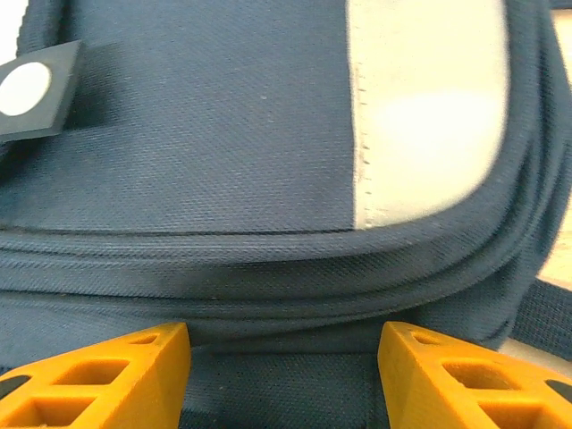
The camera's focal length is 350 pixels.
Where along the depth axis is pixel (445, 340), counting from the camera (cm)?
Maybe 7.9 centimetres.

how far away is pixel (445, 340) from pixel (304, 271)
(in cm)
Close to 3.5 centimetres.

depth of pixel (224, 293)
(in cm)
8.8 centimetres.

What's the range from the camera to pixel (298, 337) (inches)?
It's about 3.8 inches away.

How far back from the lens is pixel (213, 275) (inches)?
3.3 inches or so.

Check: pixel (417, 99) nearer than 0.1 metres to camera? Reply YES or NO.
YES

